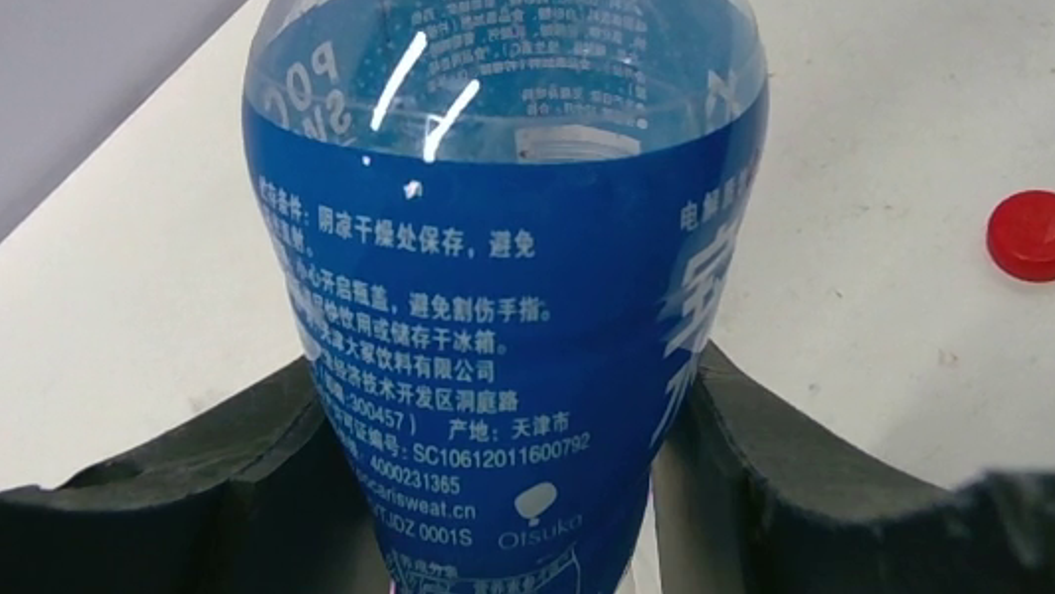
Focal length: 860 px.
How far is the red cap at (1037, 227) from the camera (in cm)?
31.2
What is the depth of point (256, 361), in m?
0.427
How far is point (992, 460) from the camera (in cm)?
27.5
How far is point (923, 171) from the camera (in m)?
0.337
